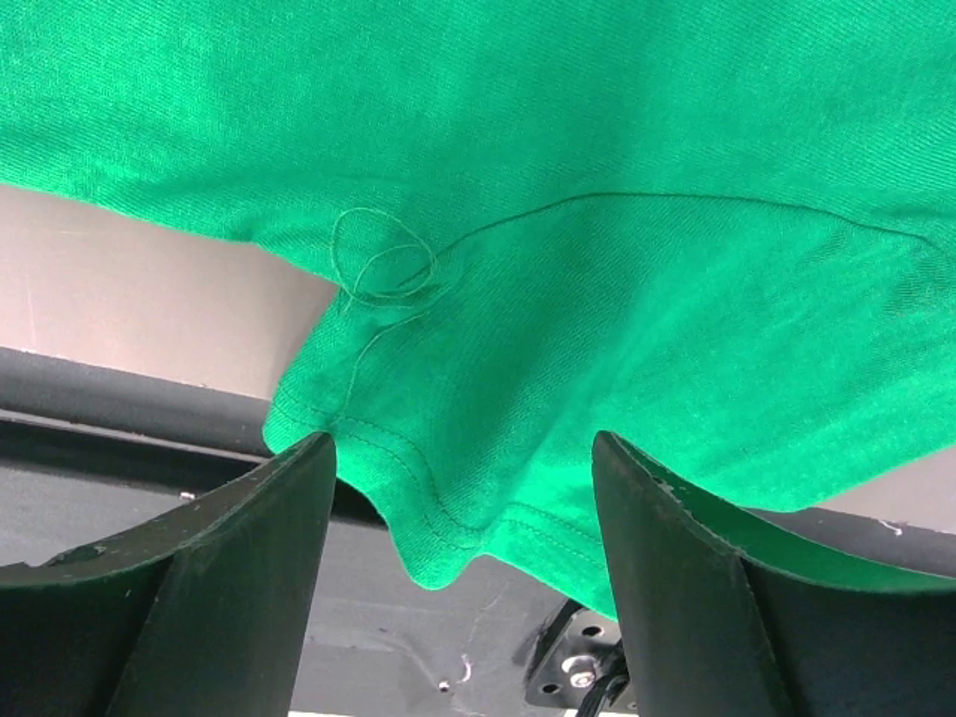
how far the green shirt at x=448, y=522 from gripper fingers 2.0 cm
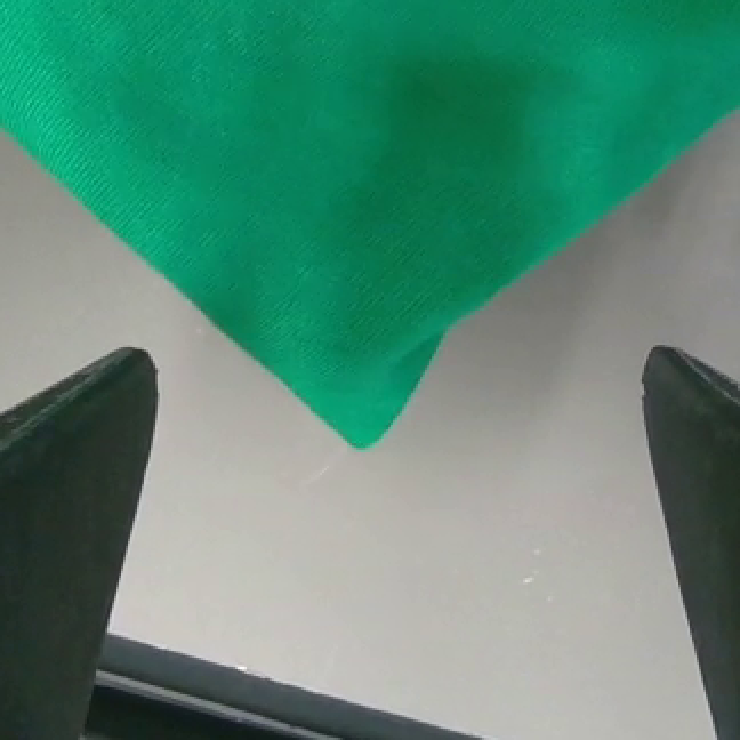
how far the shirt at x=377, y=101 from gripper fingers 4.7 cm
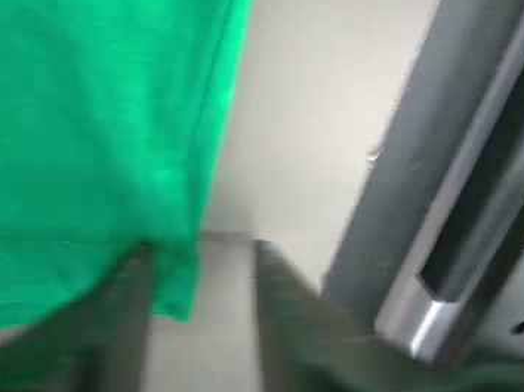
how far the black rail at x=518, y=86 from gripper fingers 9.9 cm
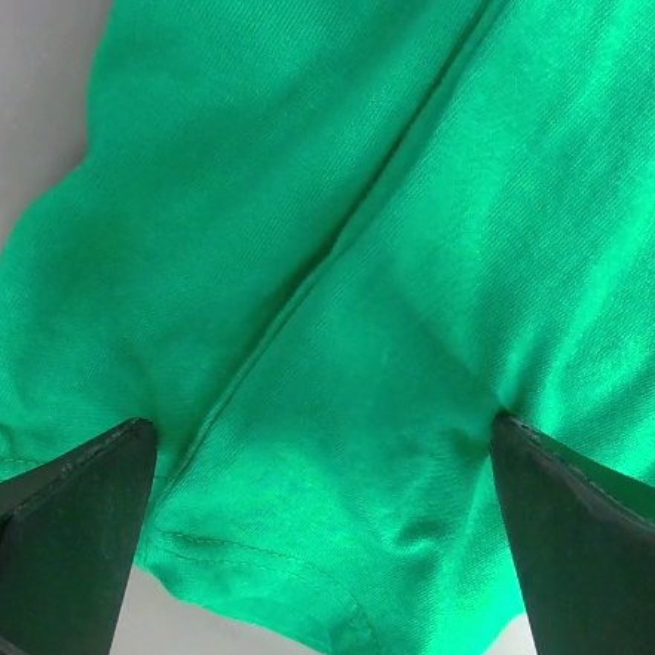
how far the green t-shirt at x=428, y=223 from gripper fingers 5.9 cm
